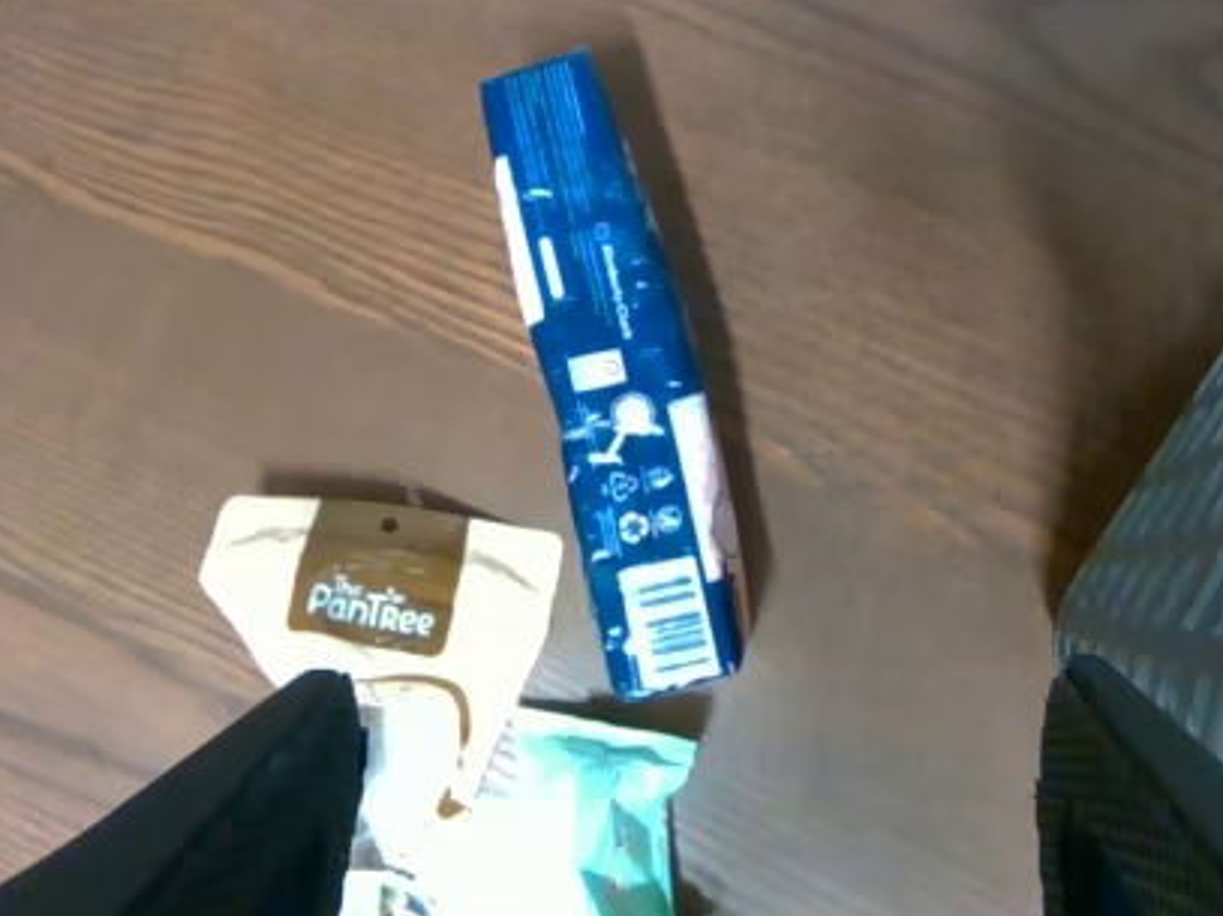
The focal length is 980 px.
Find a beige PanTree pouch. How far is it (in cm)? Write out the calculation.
Position in the image: (392, 593)
Opposite edges: (238, 632), (521, 688)
Size in the image = √((521 - 238)² + (688 - 632)²) = 288 px
Real size ≈ 12.7 cm
Depth = focal length · real size / size in the image = 980 · 12.7 / 288 = 43.2 cm
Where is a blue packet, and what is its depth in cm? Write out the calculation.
Position in the image: (599, 301)
Opposite edges: (544, 63), (693, 682)
Size in the image = √((693 - 544)² + (682 - 63)²) = 637 px
Real size ≈ 26.2 cm
Depth = focal length · real size / size in the image = 980 · 26.2 / 637 = 40.3 cm
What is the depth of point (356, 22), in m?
0.516
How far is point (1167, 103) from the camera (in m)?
0.464
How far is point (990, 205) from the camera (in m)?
0.464
